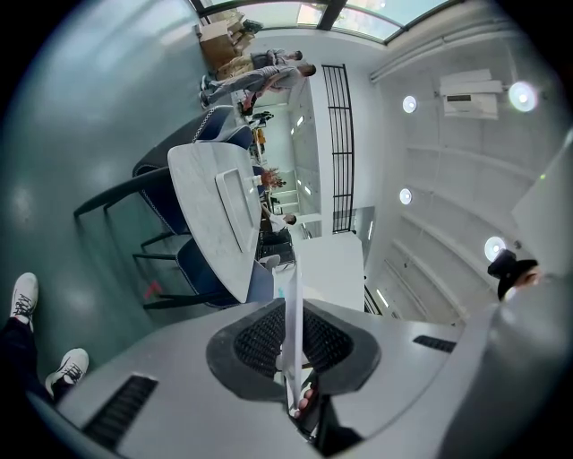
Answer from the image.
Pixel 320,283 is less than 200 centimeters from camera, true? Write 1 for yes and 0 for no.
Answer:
0
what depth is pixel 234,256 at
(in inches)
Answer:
About 20.5 inches.
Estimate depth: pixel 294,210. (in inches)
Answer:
Depth: 267.0 inches.
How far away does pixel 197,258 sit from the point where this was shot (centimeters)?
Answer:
Depth: 66.7 centimeters.
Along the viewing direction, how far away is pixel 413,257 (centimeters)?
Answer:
It's about 386.9 centimeters away.
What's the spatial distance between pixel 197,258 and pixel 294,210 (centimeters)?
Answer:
Somewhere around 627.6 centimeters.
